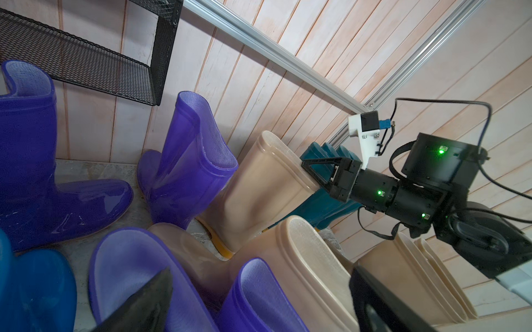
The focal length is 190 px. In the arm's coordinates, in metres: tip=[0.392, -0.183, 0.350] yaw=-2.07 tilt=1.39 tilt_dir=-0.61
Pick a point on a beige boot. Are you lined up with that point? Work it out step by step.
Beige boot: at (270, 184)
Where the gripper would land if it went straight down: (215, 312)
Offset right in the image ≈ 0.087 m
Offset up in the image ≈ 0.214 m
Image right, in the arm's axes = (cos(yaw), sin(yaw)) = (cos(-2.07), sin(-2.07)) = (-0.479, -0.878)
Image up, in the arm's axes = (-sin(yaw), cos(yaw)) = (0.878, -0.479)
Move = offset right * image right + offset up * image up = 0.087 * (-0.479, -0.878) + 0.214 * (0.878, -0.479) = (0.146, -0.179) m
Goal = tip + move = (0.392, -0.183) + (0.146, -0.179) = (0.538, -0.362) m
Length of the move = sqrt(0.146^2 + (-0.179)^2) = 0.231 m
Lined up (within 0.02 m)? 0.231 >= 0.02, so no
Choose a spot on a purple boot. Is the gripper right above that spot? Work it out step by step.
Purple boot: at (48, 212)
Where the gripper would land if it went straight down: (215, 312)
Offset right in the image ≈ -0.209 m
Offset up in the image ≈ 0.132 m
Image right, in the arm's axes = (cos(yaw), sin(yaw)) = (cos(-2.07), sin(-2.07)) = (-0.479, -0.878)
Image up, in the arm's axes = (-sin(yaw), cos(yaw)) = (0.878, -0.479)
Move = offset right * image right + offset up * image up = -0.209 * (-0.479, -0.878) + 0.132 * (0.878, -0.479) = (0.216, 0.120) m
Goal = tip + move = (0.392, -0.183) + (0.216, 0.120) = (0.608, -0.063) m
Length of the move = sqrt(0.216^2 + 0.120^2) = 0.247 m
Lined up (within 0.02 m)? 0.247 >= 0.02, so no
